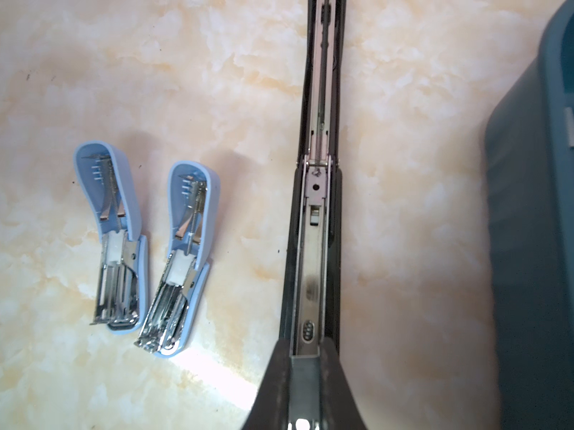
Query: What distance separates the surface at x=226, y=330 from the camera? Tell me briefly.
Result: It's roughly 15.4 centimetres from the lens.
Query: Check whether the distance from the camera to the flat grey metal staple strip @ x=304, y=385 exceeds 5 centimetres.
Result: yes
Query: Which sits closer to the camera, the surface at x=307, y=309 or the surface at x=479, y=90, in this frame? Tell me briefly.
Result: Should be the surface at x=307, y=309.
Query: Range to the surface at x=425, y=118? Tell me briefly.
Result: 16.2 centimetres from the camera.
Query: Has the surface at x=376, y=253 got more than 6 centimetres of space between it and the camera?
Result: yes
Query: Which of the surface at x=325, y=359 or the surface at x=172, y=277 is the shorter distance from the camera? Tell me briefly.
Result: It's the surface at x=325, y=359.
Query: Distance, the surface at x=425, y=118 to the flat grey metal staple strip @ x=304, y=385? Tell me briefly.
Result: I'd say 16.9 centimetres.
